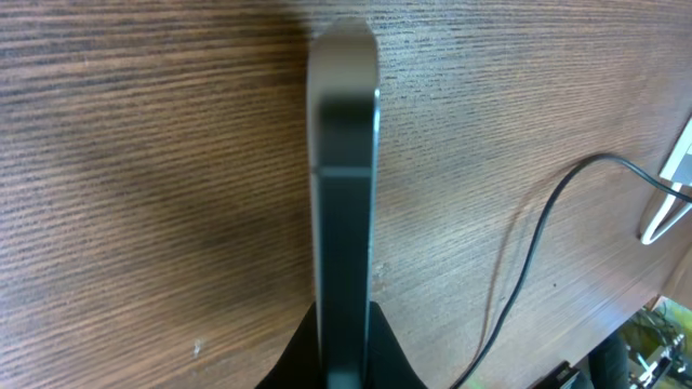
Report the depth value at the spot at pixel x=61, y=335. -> It's roughly 10.1 centimetres from the lens.
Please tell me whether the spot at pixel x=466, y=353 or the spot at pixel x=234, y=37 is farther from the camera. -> Farther: the spot at pixel x=466, y=353
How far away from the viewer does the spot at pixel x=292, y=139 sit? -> Maybe 11.2 centimetres.
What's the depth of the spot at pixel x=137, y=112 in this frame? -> It's about 8.7 centimetres away.
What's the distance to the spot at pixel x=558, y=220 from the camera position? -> It's about 26.0 centimetres away.
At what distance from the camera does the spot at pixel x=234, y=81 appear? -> Depth: 9.5 centimetres.
